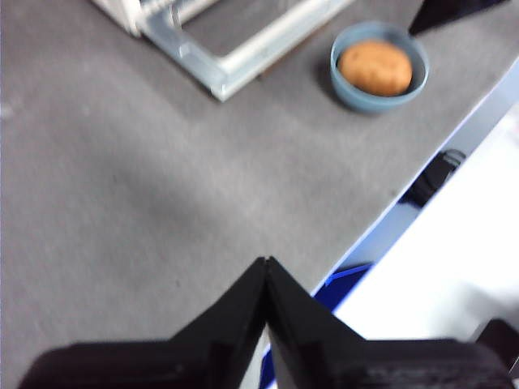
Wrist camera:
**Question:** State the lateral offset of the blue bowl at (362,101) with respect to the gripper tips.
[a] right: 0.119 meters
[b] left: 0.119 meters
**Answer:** a

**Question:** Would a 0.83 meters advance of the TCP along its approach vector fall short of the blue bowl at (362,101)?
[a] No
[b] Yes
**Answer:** a

